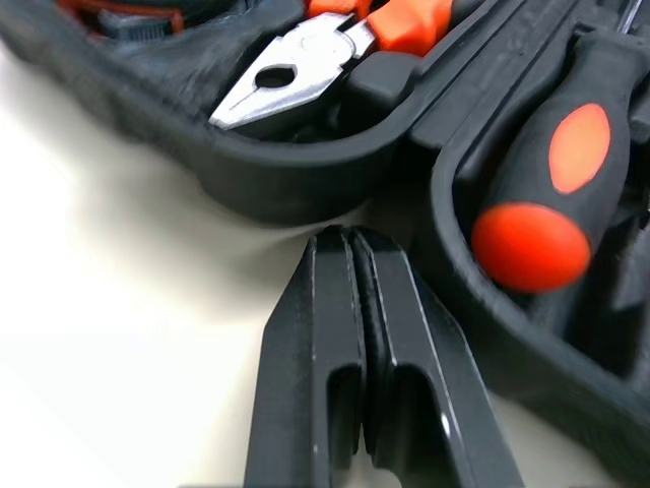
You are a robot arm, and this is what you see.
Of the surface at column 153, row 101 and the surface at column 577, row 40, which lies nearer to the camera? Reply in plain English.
Checking the surface at column 153, row 101 against the surface at column 577, row 40, the one with less depth is the surface at column 153, row 101.

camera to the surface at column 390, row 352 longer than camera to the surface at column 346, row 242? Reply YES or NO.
NO

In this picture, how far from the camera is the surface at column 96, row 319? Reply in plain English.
From the lens, the surface at column 96, row 319 is about 8.4 cm away.

